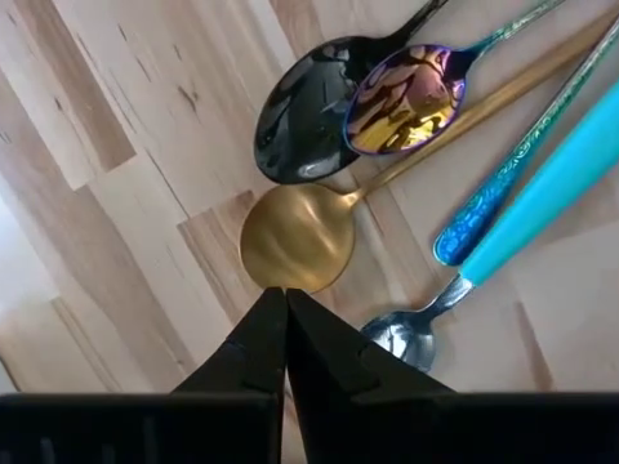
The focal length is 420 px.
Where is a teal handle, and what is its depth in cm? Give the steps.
Pixel: (575, 147)
Edges: (553, 155), (586, 188)
Apparent size = sqrt((586 - 553)^2 + (188 - 155)^2) = 47 px
Actual size: about 1.8 cm
Depth = focal length * actual size / apparent size = 420 * 1.8 / 47 = 16.1 cm
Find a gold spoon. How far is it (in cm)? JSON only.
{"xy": [299, 242], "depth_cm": 19.9}
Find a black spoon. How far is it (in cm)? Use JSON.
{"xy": [301, 123], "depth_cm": 17.5}
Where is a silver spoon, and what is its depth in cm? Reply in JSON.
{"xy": [400, 338], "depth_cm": 20.3}
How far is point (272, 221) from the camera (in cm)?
19.9
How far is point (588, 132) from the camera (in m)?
0.155
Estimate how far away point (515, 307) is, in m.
0.186
